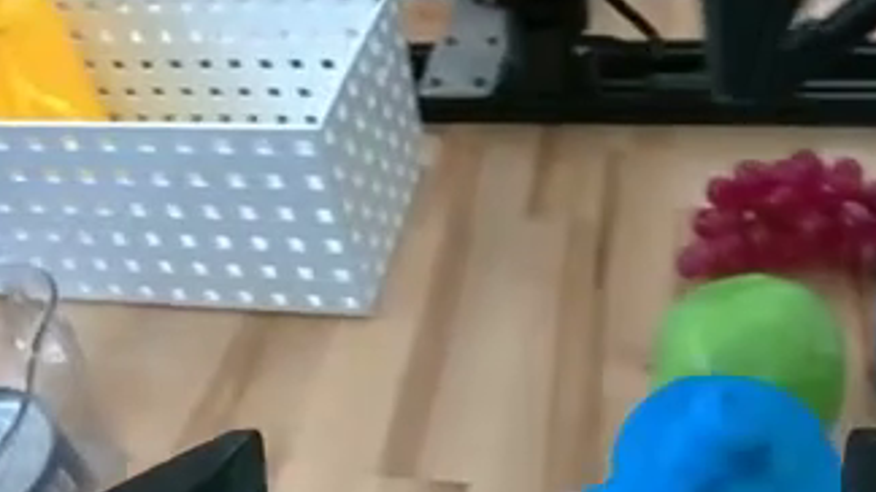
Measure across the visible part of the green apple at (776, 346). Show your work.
Physical span ≈ 7.2 cm
Opposite edges: (664, 320), (843, 362)
Span in pixels = √((843 − 664)² + (362 − 320)²) = 184 px
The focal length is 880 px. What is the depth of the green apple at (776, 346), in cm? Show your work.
Depth = focal length × physical span / span in pixels = 880 × 7.2 / 184 = 34.4 cm
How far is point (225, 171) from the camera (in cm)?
41.2
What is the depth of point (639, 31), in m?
0.606
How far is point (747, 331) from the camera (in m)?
0.344
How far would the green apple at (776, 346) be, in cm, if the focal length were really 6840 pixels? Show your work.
Depth = focal length × physical span / span in pixels = 6840 × 7.2 / 184 = 267.7 cm
